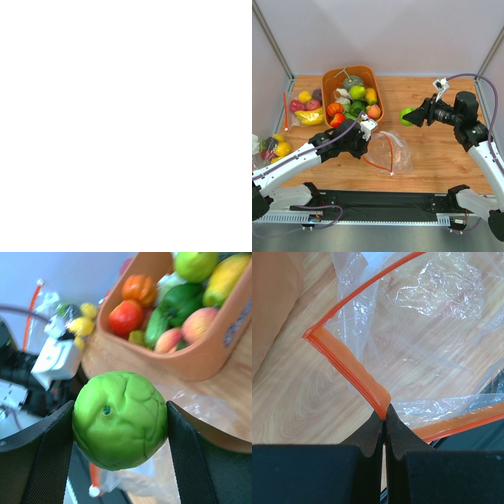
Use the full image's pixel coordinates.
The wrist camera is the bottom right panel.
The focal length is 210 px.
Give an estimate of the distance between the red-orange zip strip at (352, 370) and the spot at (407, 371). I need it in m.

It's about 0.194 m.

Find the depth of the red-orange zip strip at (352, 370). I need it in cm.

Roughly 10.2 cm.

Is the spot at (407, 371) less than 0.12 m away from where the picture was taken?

no

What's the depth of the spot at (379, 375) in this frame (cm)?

About 28.5 cm.

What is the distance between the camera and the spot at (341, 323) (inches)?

10.6 in from the camera.

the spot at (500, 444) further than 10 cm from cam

yes

